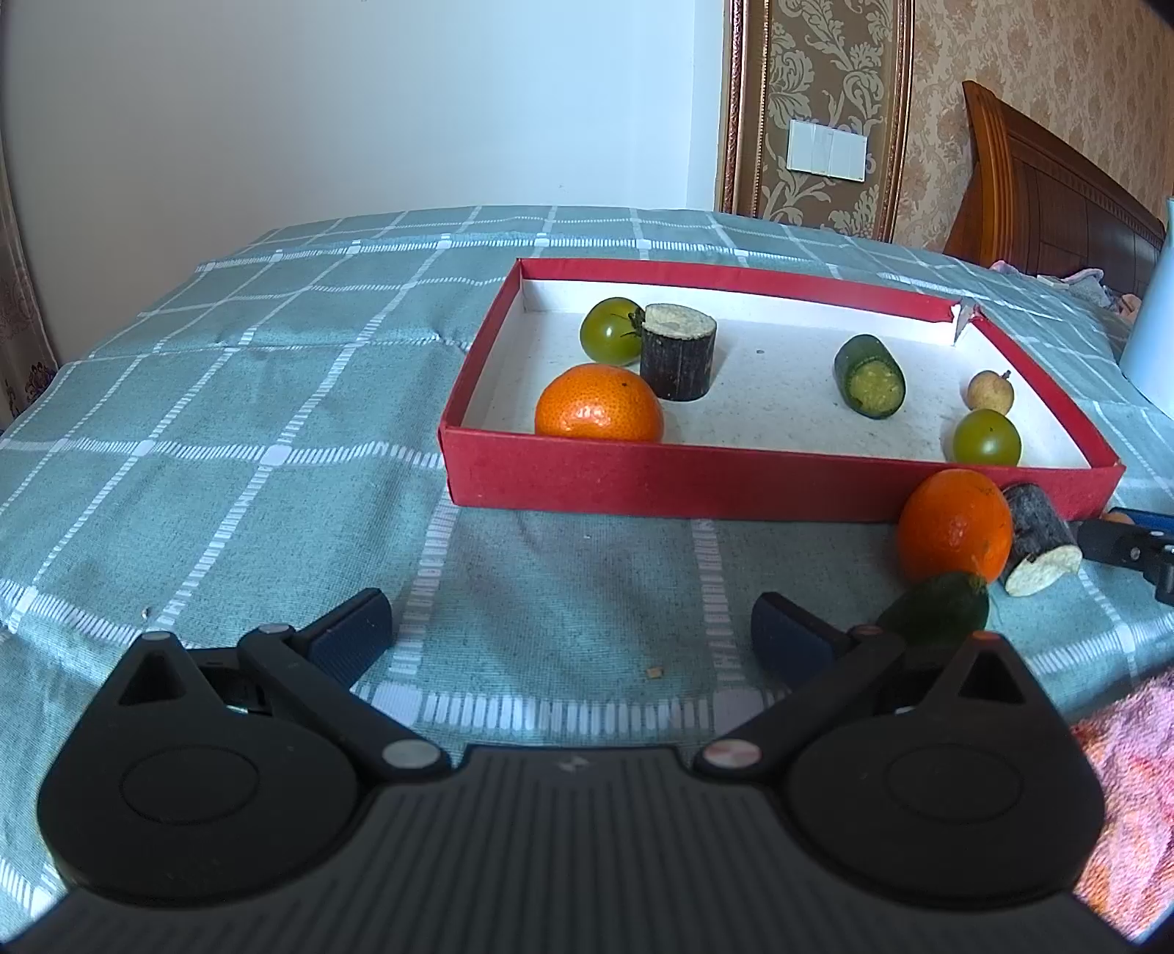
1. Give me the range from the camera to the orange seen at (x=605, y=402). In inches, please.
6.7 inches
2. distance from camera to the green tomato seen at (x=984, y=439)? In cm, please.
18.5 centimetres
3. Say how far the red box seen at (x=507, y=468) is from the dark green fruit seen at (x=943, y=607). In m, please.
0.136 metres
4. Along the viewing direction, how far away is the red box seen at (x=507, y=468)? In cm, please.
17.2 centimetres
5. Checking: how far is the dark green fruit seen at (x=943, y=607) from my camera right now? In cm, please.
11.6 centimetres
